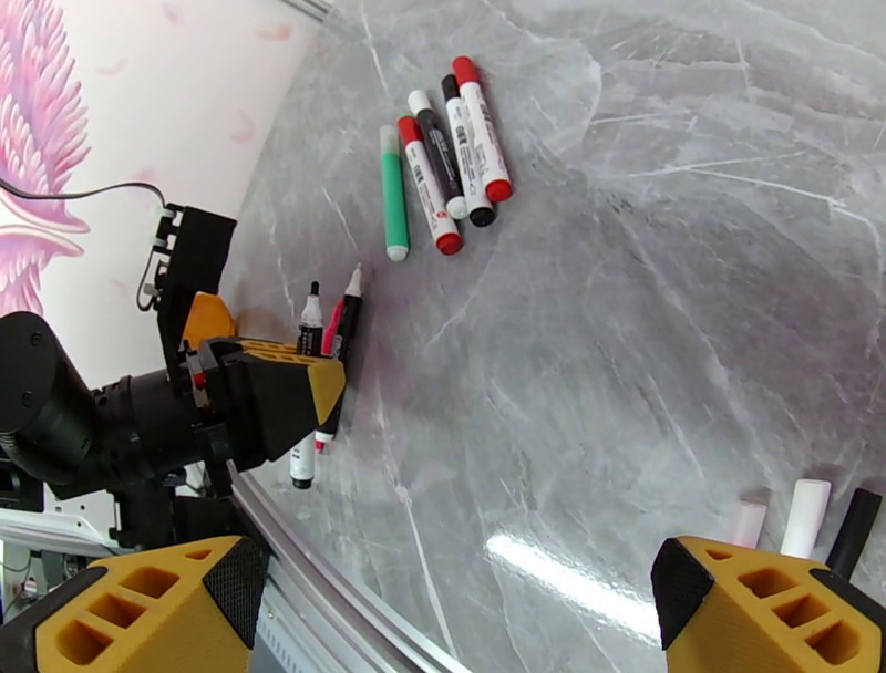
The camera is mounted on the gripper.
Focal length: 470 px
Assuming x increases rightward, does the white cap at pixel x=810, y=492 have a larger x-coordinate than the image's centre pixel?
yes
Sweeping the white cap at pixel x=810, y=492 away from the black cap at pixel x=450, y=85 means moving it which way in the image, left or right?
right
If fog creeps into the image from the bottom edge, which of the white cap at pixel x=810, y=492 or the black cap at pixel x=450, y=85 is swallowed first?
the white cap
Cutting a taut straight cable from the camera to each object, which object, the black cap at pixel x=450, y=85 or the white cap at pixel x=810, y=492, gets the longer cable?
the black cap
